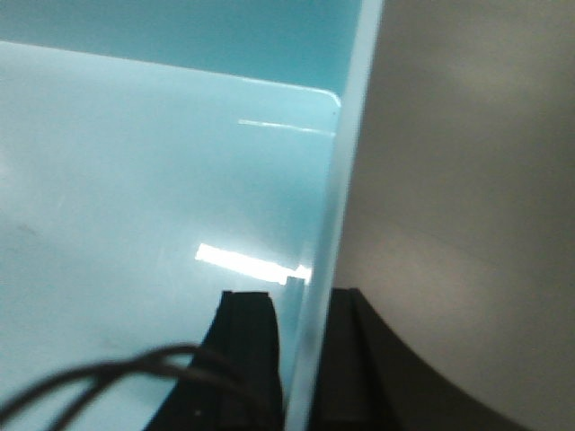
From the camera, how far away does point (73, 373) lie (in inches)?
8.00

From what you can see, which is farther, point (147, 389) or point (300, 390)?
point (147, 389)

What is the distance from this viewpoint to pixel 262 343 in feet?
0.301

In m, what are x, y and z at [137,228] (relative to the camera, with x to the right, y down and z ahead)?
(-0.068, 0.013, 0.205)

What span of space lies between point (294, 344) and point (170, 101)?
0.403 ft

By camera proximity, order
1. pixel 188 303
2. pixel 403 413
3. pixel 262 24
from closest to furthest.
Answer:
pixel 403 413 < pixel 262 24 < pixel 188 303

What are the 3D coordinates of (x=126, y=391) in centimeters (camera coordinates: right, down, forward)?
(-7.0, 8.3, 19.6)

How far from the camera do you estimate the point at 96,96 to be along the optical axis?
21.2 cm

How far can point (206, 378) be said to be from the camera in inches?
3.16

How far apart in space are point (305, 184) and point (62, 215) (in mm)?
115

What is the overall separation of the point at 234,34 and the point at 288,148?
0.054 metres

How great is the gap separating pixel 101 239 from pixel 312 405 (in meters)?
0.157

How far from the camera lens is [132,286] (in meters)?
0.203

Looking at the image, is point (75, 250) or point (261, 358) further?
point (75, 250)

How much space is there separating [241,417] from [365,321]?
0.035 m

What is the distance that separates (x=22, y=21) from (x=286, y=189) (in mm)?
142

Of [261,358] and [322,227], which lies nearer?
[261,358]

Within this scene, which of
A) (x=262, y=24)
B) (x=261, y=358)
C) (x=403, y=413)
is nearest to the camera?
(x=403, y=413)

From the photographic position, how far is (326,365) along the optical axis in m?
0.085

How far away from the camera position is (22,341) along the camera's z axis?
20.0cm

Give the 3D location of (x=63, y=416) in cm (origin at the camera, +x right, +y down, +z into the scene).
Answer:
(-9.7, 9.4, 19.6)

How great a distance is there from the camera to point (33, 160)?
21.3cm

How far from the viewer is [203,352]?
0.287ft
